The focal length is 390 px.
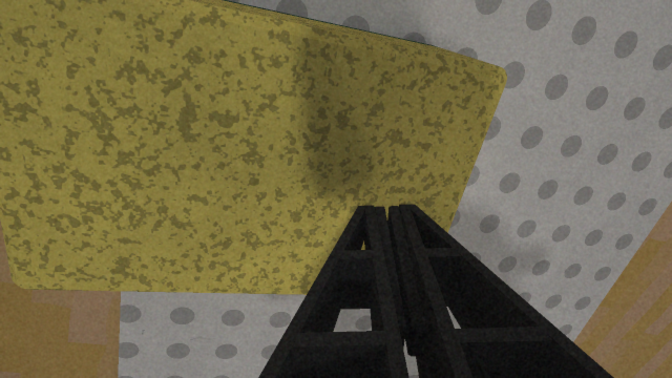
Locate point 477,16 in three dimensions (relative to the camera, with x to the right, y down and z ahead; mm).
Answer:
(42, -51, 114)

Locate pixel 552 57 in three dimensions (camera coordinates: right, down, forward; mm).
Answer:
(71, -43, 125)

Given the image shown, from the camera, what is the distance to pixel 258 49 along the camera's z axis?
7.1 cm

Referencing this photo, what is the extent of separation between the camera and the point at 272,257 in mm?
93

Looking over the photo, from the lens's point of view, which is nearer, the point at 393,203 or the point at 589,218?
the point at 393,203

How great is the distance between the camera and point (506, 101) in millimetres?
129

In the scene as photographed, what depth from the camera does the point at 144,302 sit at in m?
0.14

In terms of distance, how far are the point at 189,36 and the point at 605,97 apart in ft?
0.46

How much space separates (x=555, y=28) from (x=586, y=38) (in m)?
0.01

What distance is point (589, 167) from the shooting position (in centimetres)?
15.0

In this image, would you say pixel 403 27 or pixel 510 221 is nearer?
pixel 403 27

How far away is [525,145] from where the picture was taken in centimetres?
13.9

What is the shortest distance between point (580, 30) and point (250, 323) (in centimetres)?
15.5

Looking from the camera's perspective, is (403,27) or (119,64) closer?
(119,64)

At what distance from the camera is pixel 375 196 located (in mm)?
91

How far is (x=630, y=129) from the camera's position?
5.74 inches

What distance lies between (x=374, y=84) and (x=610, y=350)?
0.23 metres

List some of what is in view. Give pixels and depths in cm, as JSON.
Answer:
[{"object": "sponge", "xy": [217, 141], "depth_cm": 7.7}]
